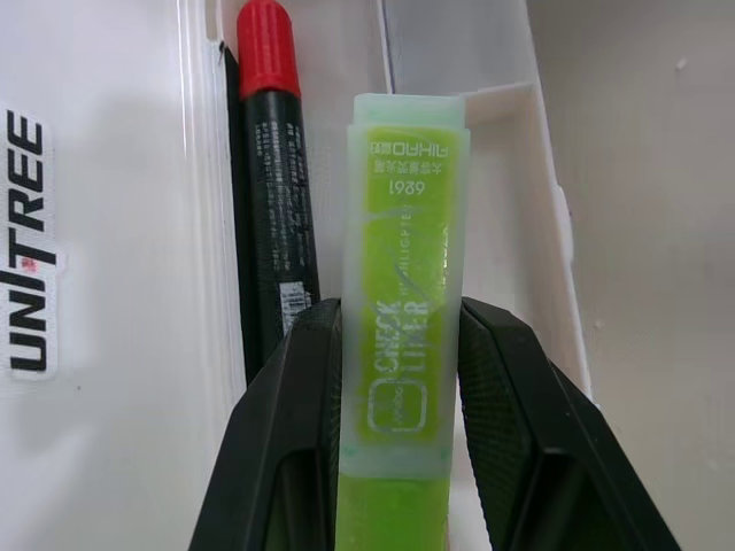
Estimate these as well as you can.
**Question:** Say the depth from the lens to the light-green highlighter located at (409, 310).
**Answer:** 9.1 centimeters

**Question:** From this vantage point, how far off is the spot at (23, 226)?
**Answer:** 9.9 centimeters

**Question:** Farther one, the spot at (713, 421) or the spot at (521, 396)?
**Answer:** the spot at (713, 421)

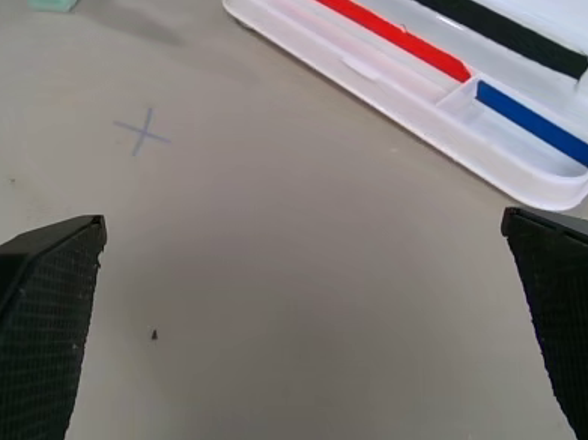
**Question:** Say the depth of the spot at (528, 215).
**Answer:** 10.1 centimeters

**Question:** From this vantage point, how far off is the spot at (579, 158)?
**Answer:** 25.2 centimeters

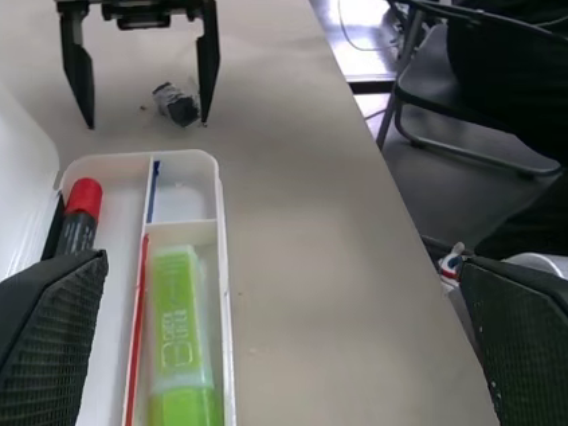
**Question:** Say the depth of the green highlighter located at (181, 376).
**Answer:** 19.6 centimeters

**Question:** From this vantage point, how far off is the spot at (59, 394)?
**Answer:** 7.5 centimeters

